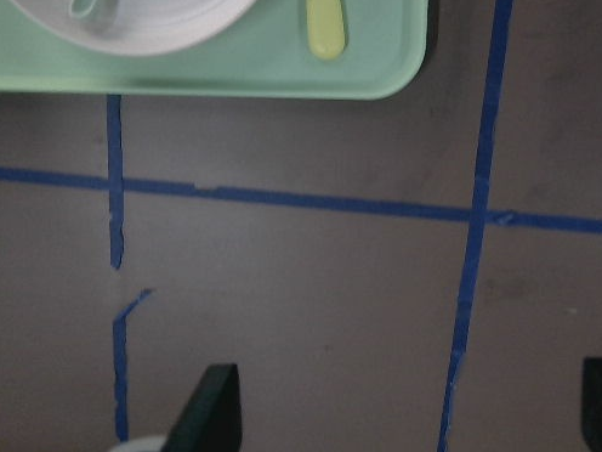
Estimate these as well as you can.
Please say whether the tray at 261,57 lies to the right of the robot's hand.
no
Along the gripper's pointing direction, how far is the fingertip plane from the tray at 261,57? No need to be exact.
Close to 8 in.
